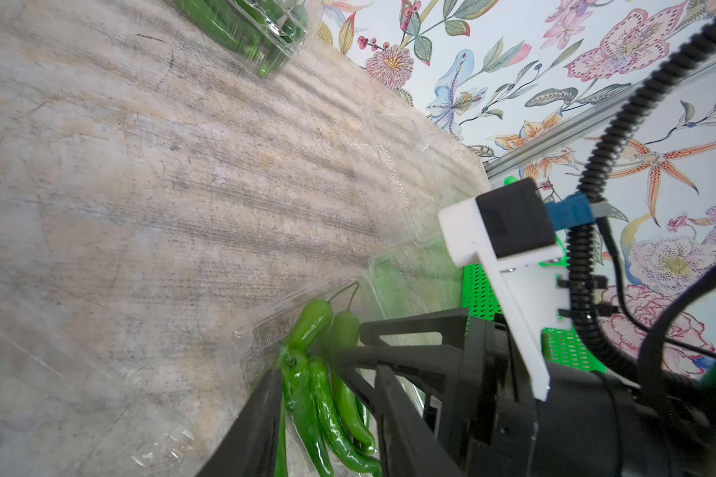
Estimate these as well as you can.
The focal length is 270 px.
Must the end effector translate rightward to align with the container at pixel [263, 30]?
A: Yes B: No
B
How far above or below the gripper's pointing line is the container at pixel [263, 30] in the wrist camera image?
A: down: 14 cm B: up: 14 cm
B
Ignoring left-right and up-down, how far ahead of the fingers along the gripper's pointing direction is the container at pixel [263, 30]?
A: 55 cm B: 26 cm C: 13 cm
B
